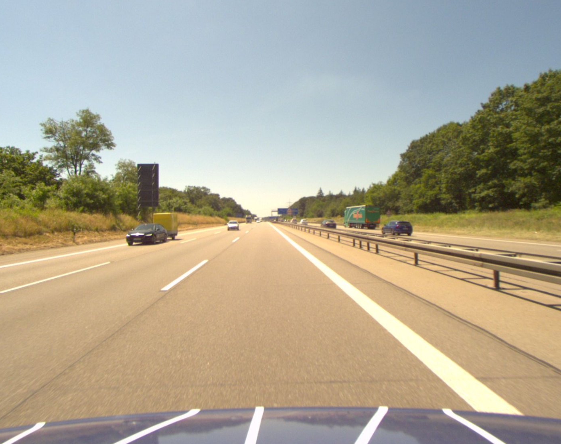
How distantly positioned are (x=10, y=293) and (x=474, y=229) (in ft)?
154

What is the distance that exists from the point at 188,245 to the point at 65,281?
13.7 metres

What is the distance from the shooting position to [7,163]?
4419cm

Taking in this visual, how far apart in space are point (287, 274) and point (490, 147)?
216ft

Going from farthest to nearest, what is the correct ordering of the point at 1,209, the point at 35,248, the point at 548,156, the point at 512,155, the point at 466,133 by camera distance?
the point at 466,133 > the point at 512,155 > the point at 548,156 > the point at 1,209 > the point at 35,248

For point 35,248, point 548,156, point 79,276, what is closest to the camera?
point 79,276

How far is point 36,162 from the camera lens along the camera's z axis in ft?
151

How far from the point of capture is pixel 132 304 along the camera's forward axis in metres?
7.30

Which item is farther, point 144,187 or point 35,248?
point 144,187

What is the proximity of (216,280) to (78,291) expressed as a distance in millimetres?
3434

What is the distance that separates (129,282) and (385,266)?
798 cm

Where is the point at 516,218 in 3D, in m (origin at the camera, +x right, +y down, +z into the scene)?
(25.23, -0.38, 40.96)

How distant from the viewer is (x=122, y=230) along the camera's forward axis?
126 ft

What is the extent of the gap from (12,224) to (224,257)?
15.9m

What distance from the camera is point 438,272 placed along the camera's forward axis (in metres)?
10.6

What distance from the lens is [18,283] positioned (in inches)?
395

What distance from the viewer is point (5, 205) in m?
28.4

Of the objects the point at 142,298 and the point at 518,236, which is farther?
the point at 518,236

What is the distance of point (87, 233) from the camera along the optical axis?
99.7 feet

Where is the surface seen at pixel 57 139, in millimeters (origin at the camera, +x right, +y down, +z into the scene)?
(-32205, -11708, 50717)

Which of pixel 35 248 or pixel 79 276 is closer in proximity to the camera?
pixel 79 276

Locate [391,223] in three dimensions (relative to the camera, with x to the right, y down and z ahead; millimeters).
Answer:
(21600, 287, 73859)

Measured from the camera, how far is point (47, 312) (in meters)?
6.62
